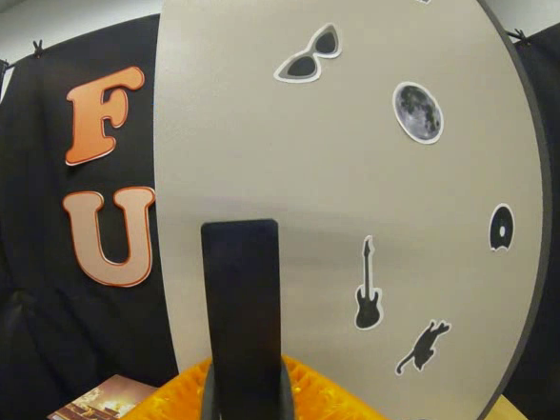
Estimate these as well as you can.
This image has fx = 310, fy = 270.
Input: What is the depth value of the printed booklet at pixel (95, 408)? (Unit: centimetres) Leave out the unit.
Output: 41.9
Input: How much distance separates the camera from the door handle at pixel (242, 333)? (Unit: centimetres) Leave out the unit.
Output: 12.4
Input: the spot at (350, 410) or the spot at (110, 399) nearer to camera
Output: spot at (350, 410)
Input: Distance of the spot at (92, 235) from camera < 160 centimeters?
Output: yes
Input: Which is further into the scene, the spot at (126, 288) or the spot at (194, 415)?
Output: spot at (126, 288)
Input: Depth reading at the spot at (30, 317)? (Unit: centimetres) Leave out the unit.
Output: 72.1
